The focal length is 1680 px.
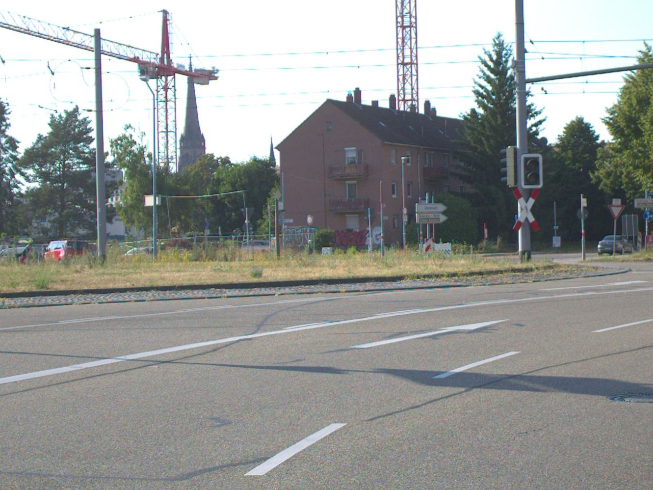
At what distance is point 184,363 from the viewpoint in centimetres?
1839

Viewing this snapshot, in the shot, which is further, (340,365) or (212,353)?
(212,353)

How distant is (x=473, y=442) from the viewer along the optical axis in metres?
11.8

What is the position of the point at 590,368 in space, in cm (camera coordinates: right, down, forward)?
(273, 127, 1730)

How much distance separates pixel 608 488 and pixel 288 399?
17.6ft

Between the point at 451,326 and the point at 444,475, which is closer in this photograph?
the point at 444,475

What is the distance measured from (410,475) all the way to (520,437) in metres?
1.90

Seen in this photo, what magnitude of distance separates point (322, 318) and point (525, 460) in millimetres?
14547

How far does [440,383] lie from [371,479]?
592cm

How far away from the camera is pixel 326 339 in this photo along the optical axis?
2148 cm

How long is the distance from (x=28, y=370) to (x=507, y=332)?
7177 millimetres

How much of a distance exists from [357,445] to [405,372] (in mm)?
5476

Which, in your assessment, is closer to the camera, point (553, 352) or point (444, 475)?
point (444, 475)

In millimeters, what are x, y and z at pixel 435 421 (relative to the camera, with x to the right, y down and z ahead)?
(849, 1353, 13008)

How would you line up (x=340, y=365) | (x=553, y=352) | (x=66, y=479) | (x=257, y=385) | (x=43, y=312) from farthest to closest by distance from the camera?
(x=43, y=312), (x=553, y=352), (x=340, y=365), (x=257, y=385), (x=66, y=479)

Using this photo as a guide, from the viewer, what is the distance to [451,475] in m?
10.3

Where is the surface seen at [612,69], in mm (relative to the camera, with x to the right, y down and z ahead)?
(8175, -4979, 48048)

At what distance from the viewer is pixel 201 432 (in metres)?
12.4

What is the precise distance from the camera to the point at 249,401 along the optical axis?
47.6 feet

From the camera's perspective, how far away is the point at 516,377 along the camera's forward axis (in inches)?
645

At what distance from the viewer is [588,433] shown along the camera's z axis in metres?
12.1

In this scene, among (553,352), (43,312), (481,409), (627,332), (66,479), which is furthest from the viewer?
(43,312)

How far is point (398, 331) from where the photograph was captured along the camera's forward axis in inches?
887
